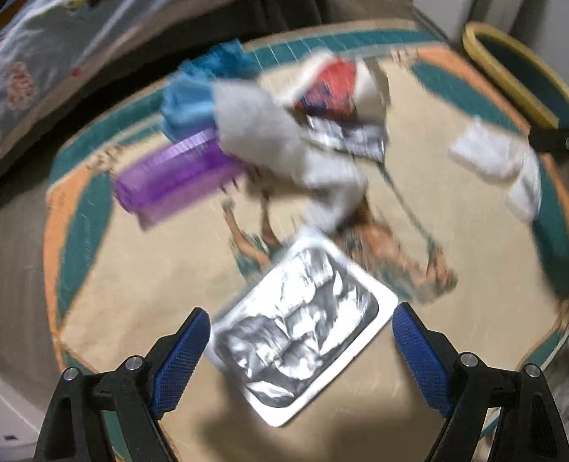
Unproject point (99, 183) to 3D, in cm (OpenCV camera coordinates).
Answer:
(-16.9, -4.5, 18.5)

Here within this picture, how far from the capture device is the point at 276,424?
0.108 meters

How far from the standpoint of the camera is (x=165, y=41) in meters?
0.374

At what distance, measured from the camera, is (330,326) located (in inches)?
4.94

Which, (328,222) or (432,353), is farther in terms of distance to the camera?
(328,222)

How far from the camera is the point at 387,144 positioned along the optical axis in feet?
0.553

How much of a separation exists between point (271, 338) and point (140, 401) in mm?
83

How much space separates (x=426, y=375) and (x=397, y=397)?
0.059 metres

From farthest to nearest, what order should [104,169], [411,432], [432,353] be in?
[104,169], [411,432], [432,353]

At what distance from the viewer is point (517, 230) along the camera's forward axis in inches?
5.23

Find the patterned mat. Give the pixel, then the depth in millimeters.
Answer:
[137, 282], 148 millimeters

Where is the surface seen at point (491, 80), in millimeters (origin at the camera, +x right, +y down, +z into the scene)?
(232, -179, 179)

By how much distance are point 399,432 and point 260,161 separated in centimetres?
18.1

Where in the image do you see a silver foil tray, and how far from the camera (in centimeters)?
(298, 332), 12.6 centimeters

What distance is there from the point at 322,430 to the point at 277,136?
0.543ft

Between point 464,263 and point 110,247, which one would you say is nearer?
point 464,263

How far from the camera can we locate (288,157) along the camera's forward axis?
0.143 meters

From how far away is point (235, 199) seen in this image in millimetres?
164

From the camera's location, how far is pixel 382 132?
0.529 feet
